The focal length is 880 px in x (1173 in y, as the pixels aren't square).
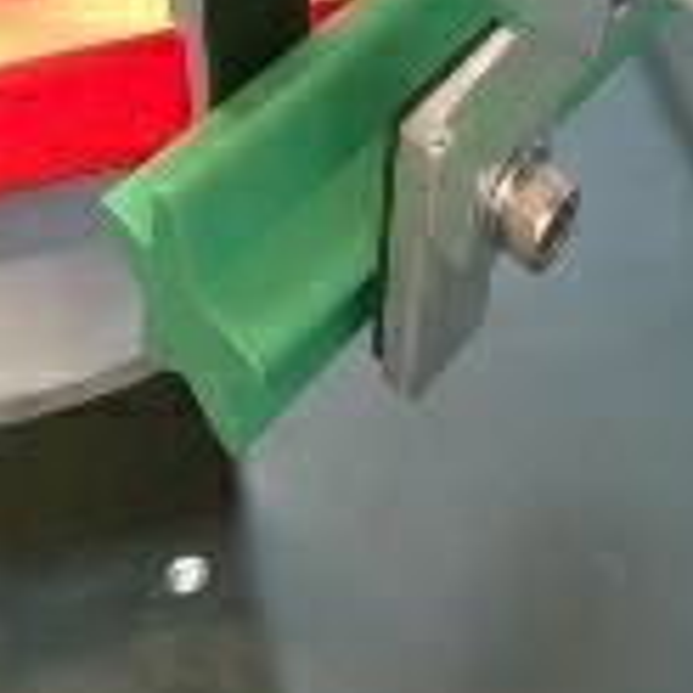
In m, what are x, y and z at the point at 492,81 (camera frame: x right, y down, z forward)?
(0.018, -0.024, 0.111)

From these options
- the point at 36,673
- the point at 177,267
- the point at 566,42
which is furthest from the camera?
the point at 36,673

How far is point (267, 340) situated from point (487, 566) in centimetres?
18.6

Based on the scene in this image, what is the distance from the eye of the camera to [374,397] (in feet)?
1.082

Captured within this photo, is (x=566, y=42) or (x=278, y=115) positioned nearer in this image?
(x=566, y=42)

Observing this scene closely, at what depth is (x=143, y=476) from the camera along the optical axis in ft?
0.934

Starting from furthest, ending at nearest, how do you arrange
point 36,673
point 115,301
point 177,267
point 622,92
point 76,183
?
point 622,92 > point 76,183 > point 115,301 > point 36,673 > point 177,267

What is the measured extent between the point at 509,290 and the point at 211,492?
0.135 m

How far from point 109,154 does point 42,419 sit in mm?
148

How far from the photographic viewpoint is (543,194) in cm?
11.2

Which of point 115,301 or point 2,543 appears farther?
point 115,301

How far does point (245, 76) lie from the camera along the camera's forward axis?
0.149 m

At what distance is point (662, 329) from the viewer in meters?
0.345

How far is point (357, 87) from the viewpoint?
14.6 cm

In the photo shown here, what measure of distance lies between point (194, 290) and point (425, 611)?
0.590ft

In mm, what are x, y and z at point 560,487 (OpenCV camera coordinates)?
(75, 37, 311)

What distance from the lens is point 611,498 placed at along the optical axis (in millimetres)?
309

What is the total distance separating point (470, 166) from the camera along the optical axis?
0.368 feet

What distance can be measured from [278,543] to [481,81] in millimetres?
208

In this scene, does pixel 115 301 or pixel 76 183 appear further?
pixel 76 183

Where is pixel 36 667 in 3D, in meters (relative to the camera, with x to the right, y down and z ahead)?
(-0.099, 0.077, 0.270)

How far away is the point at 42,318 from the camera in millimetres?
348

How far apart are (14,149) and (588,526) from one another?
259 mm
